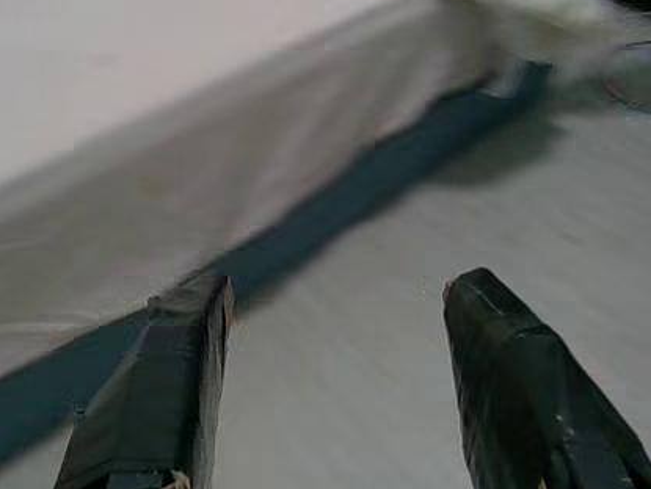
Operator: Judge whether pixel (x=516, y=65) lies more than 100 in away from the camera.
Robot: No
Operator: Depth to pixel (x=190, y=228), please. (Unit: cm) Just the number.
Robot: 82.5
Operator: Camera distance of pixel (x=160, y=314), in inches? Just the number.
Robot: 3.3
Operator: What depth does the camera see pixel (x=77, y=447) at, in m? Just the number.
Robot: 0.069
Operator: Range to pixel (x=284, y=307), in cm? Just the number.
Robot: 103.9
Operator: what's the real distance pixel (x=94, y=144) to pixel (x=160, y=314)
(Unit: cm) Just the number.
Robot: 64.8
